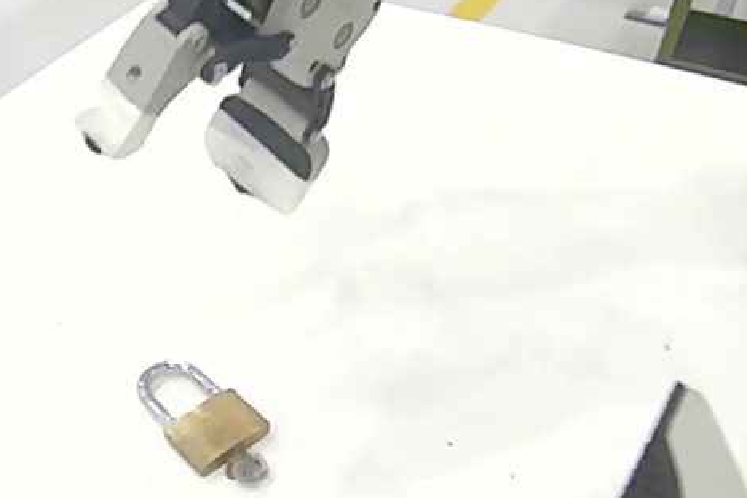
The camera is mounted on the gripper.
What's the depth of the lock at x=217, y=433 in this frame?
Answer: Approximately 38.8 cm.
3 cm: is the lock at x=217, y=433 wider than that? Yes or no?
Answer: Yes
